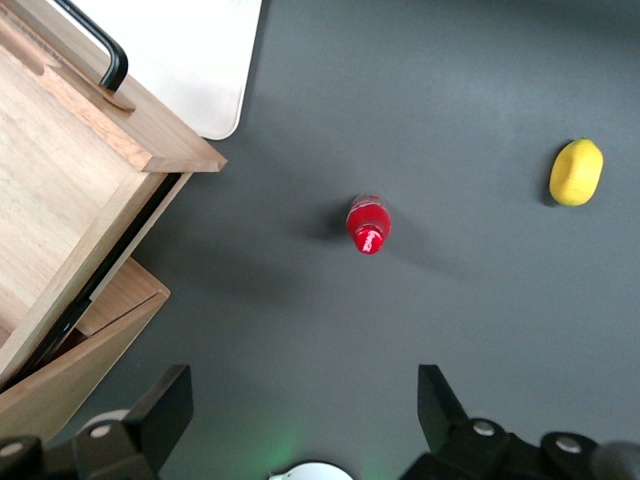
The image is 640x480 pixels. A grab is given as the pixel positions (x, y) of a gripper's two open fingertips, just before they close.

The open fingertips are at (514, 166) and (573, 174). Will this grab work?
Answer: No

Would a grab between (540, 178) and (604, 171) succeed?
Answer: Yes

